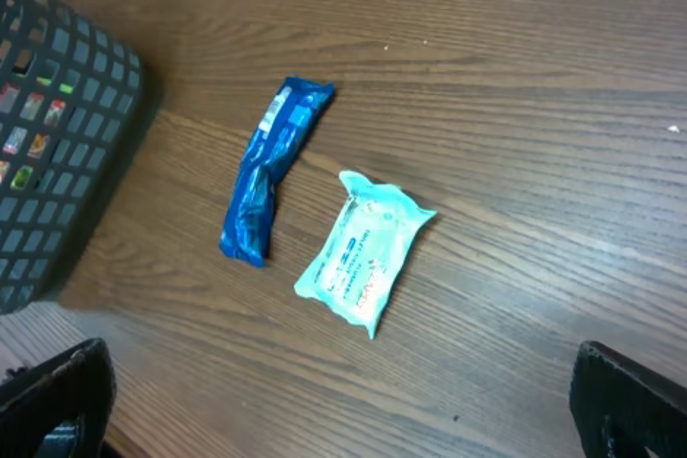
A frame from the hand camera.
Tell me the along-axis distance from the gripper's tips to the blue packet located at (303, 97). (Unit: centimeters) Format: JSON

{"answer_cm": 37.4}

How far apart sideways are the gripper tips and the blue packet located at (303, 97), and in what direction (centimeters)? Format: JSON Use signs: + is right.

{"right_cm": -3.7}

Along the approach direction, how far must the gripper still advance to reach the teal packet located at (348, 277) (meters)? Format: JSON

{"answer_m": 0.261}

